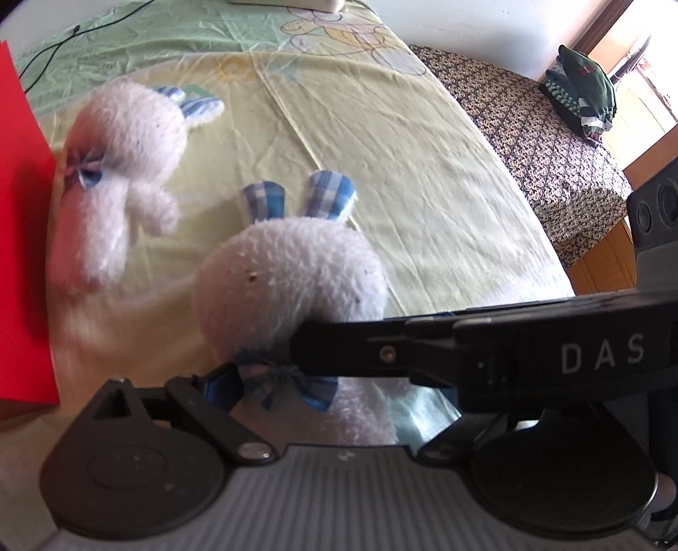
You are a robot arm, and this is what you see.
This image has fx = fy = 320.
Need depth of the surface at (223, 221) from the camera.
18 cm.
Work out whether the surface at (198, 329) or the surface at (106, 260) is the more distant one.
The surface at (198, 329).
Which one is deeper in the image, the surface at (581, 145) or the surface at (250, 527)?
The surface at (581, 145).
